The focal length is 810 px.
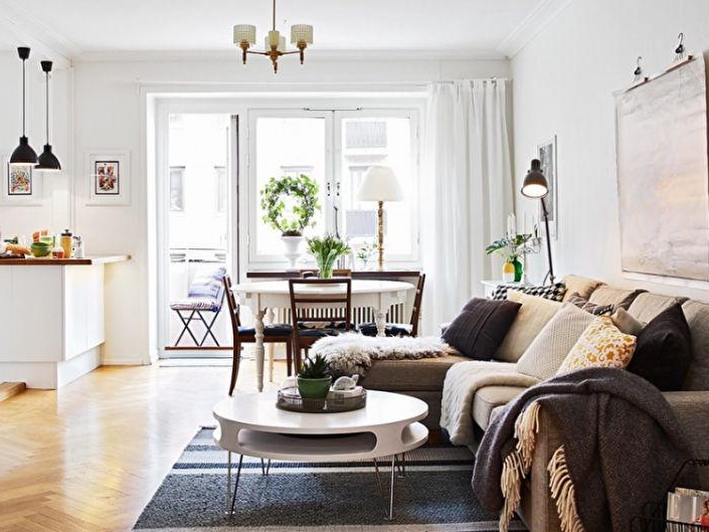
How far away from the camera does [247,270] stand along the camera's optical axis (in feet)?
24.1

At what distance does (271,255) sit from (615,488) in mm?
5158

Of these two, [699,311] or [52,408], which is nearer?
[699,311]

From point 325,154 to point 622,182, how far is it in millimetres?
3502

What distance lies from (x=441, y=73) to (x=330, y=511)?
15.3 ft

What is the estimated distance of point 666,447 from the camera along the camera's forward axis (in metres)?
2.48

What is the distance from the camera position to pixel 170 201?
7773 millimetres

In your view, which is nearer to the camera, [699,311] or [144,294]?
[699,311]

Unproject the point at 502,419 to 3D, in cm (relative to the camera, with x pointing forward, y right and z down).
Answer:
(275, 50, 52)

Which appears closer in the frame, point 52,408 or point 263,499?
point 263,499

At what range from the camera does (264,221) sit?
729 cm

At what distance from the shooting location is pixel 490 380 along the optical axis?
3515 millimetres

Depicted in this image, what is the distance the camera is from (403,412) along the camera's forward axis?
3.20 meters

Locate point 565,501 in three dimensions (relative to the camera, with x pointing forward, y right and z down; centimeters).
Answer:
(245, 64, 71)

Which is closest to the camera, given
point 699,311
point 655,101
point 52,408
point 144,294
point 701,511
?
point 701,511

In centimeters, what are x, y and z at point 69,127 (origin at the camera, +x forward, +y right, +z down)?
(693, -242, -118)

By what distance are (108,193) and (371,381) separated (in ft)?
12.2

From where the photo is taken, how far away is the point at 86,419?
4913 mm

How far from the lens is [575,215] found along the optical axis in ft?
17.0

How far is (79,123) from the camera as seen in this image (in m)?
6.95

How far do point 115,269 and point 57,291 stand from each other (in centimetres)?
110

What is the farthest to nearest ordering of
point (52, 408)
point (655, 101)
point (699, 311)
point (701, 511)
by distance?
1. point (52, 408)
2. point (655, 101)
3. point (699, 311)
4. point (701, 511)

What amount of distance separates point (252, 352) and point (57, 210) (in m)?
2.08
